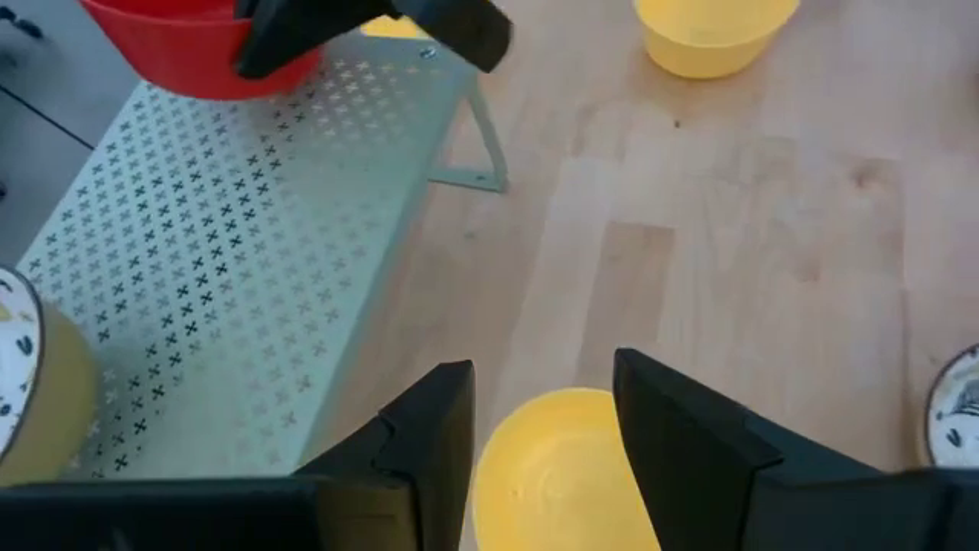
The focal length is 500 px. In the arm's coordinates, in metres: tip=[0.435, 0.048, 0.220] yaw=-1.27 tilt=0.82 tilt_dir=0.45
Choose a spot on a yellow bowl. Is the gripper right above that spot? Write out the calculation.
Yellow bowl: at (556, 495)
Where the gripper would land: (569, 467)
Error right in the picture ≈ -0.009 m
Error up in the picture ≈ -0.015 m
Picture right, in the arm's axes = (cos(yaw), sin(yaw)) = (cos(-1.27), sin(-1.27)) = (0.296, -0.955)
Picture up, in the arm's axes = (-sin(yaw), cos(yaw)) = (0.955, 0.296)
Move = error right × picture right + error up × picture up = -0.009 × (0.296, -0.955) + (-0.015) × (0.955, 0.296) = (-0.017, 0.004) m
Goal = tip + move = (0.435, 0.048) + (-0.017, 0.004) = (0.418, 0.052) m
Distance to move = √((-0.017)² + 0.004²) = 0.017 m
Lined up (within 0.02 m)? 0.017 < 0.02, so yes
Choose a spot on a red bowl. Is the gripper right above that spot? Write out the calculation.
Red bowl: at (178, 37)
Where the gripper would land: (569, 467)
Error right in the picture ≈ -0.148 m
Error up in the picture ≈ 0.156 m
Picture right, in the arm's axes = (cos(yaw), sin(yaw)) = (cos(-1.27), sin(-1.27)) = (0.296, -0.955)
Picture up, in the arm's axes = (-sin(yaw), cos(yaw)) = (0.955, 0.296)
Move = error right × picture right + error up × picture up = -0.148 × (0.296, -0.955) + 0.156 × (0.955, 0.296) = (0.105, 0.188) m
Goal = tip + move = (0.435, 0.048) + (0.105, 0.188) = (0.540, 0.236) m
Distance to move = √(0.105² + 0.188²) = 0.215 m
Lined up (within 0.02 m)? 0.215 ≥ 0.02, so no
